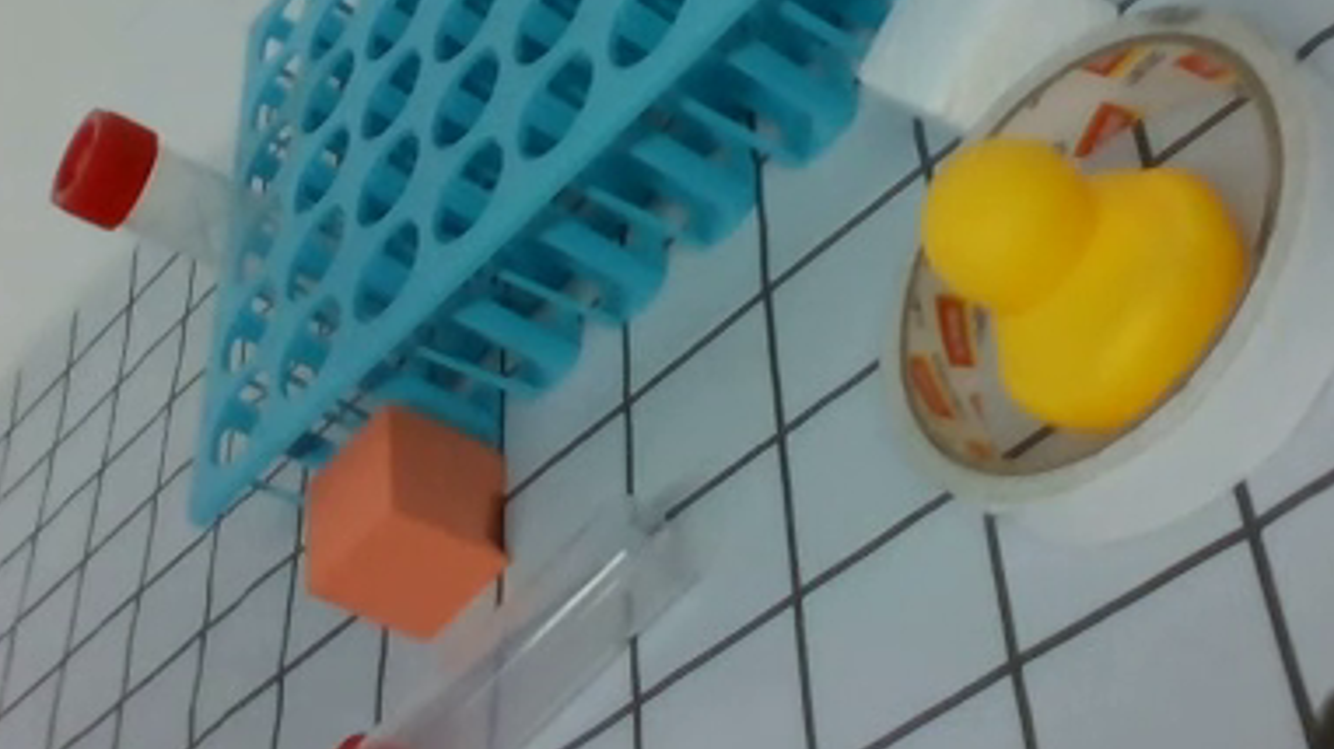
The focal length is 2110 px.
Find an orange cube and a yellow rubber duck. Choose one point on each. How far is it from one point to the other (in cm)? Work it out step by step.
Orange cube: pixel (404, 509), depth ≈ 46.4 cm
Yellow rubber duck: pixel (1104, 274), depth ≈ 32.8 cm
Difference across the image ≈ 13.2 cm
Depth difference = 46.4 - 32.8 = 13.6 cm
Total distance = √(difference across the image² + depth difference²) = √(13.2² + 13.6²) = 19.0 cm
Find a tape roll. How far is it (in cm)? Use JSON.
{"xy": [1185, 89], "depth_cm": 36.0}
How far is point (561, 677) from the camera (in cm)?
43.5
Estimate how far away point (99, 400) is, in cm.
75.2
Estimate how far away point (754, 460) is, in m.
0.422
